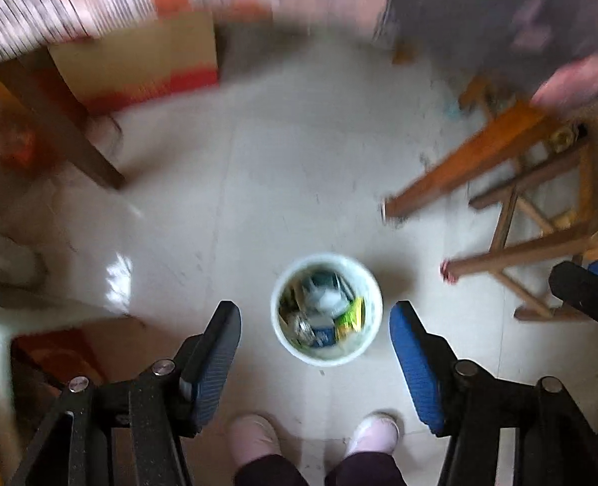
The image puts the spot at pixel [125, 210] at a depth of sixty centimetres.
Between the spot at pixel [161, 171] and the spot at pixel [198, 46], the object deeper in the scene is the spot at pixel [161, 171].
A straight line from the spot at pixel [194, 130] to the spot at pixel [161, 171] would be twelve centimetres long.
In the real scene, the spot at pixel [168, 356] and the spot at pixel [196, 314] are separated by eleven centimetres, point to point.
